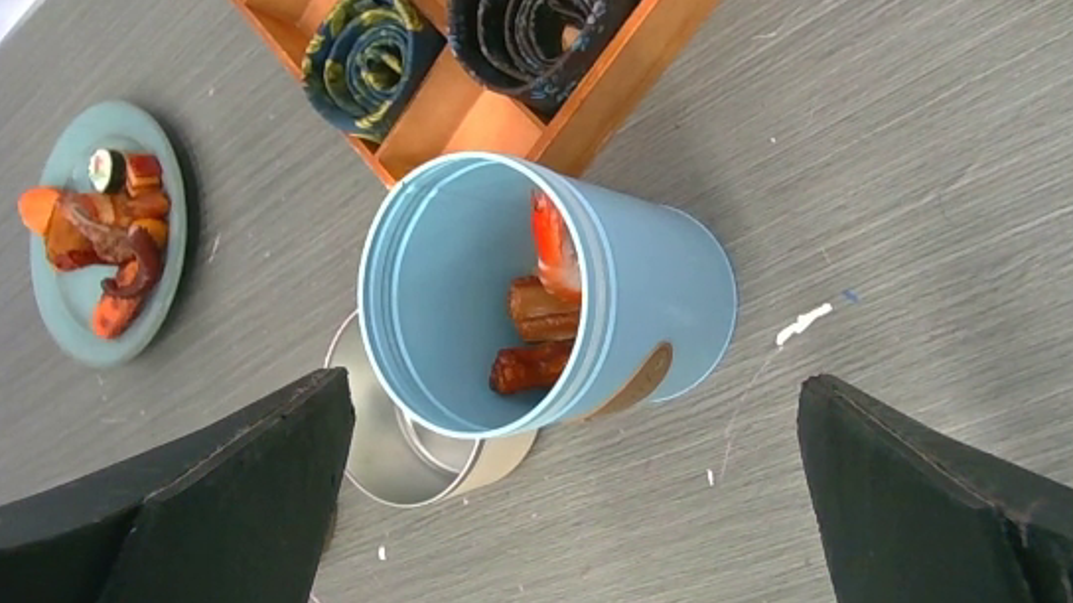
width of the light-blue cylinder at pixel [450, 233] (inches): 3
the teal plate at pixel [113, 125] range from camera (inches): 25
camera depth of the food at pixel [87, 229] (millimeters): 610
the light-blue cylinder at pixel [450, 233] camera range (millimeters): 327
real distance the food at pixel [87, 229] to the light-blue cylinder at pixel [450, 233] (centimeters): 44
